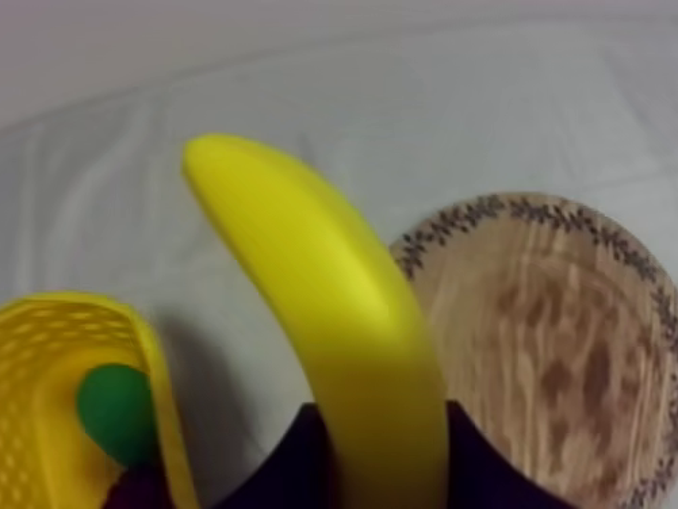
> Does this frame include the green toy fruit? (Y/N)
Y
